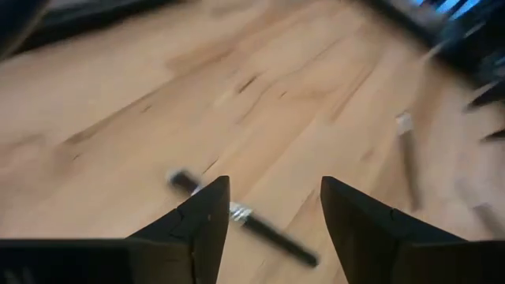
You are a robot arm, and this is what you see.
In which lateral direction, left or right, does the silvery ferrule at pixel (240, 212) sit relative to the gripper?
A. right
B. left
B. left
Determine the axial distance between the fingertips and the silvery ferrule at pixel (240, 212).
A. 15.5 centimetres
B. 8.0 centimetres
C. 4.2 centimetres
B. 8.0 centimetres
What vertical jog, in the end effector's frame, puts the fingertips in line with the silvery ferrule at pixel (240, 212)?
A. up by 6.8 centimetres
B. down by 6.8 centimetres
B. down by 6.8 centimetres
